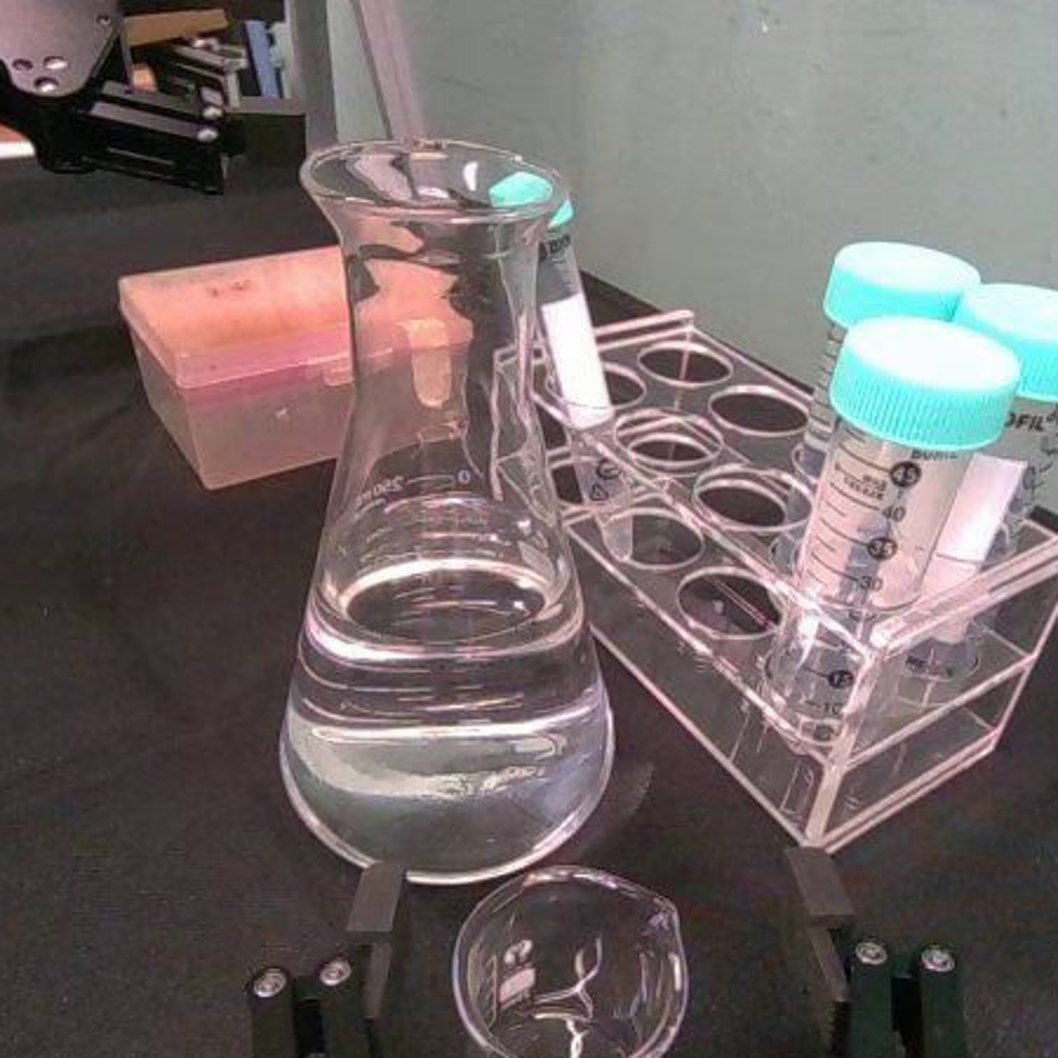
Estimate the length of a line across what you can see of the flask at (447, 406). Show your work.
Real size ~ 15.8 cm
Endpoints: (447, 144), (447, 882)
Size in pixels = 882 - 144 = 738 px
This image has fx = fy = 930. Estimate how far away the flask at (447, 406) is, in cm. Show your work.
Distance from the camera = focal length * real size / size in pixels = 930 * 15.8 / 738 = 19.9 cm
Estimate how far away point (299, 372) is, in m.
0.34
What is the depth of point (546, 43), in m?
1.04
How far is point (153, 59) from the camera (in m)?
1.53
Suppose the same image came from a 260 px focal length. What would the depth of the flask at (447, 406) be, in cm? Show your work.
Distance from the camera = focal length * real size / size in pixels = 260 * 15.8 / 738 = 5.6 cm
